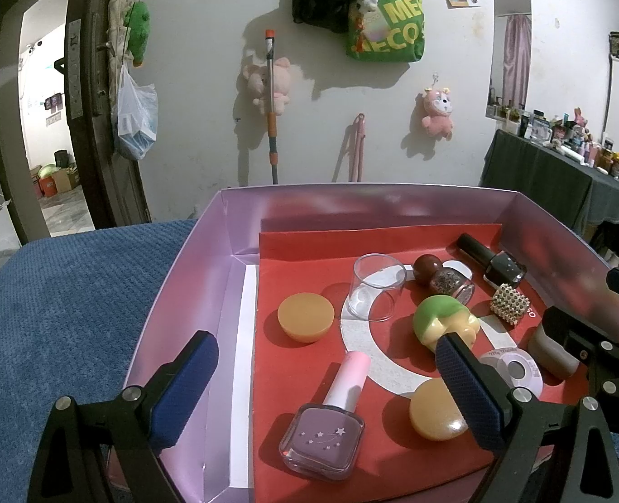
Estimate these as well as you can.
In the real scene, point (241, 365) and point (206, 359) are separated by 2.9in, point to point.
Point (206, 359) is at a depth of 3.9in.
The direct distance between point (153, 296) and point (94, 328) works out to 2.5in.
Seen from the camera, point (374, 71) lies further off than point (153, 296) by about 31.4in.
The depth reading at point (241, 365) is 6.5in.
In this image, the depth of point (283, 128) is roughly 45.1in.
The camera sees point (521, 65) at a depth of 36.6in.
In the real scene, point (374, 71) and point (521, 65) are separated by 35.6in, point to point.
